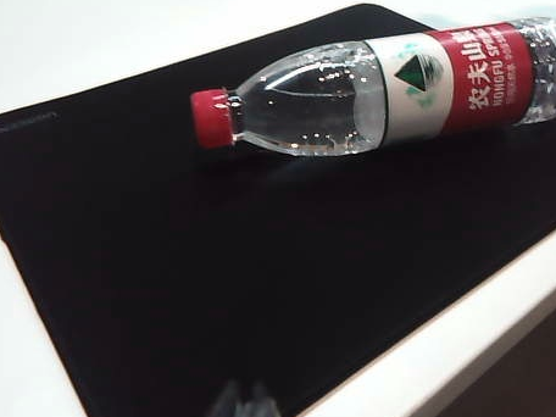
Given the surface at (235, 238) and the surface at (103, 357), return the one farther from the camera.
the surface at (235, 238)
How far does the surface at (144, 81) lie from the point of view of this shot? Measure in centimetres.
about 39.6 centimetres
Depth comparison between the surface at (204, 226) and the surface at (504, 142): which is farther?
the surface at (504, 142)
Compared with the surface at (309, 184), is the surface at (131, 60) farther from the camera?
yes
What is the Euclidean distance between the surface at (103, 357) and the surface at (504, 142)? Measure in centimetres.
about 24.8 centimetres
